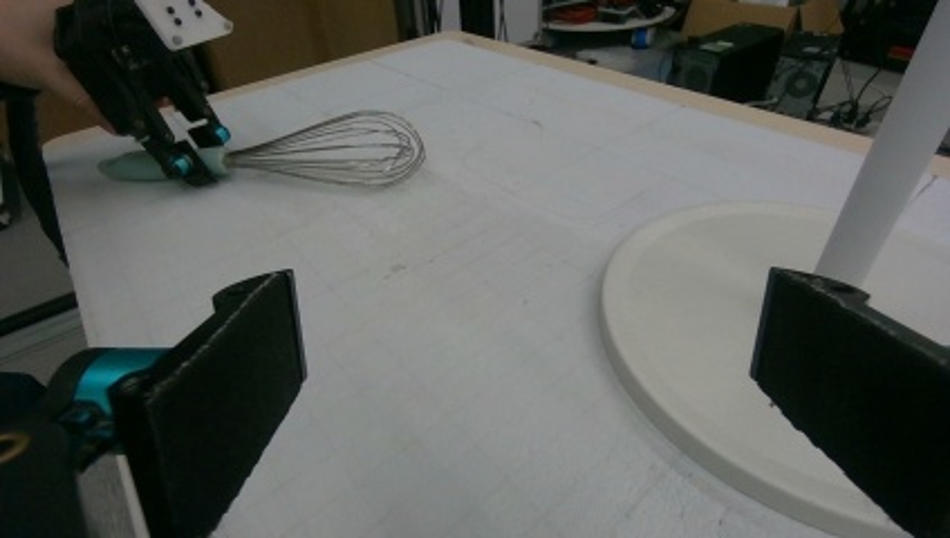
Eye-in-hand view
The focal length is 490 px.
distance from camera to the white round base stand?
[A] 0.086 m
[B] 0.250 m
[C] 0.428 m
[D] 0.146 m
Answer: [B] 0.250 m
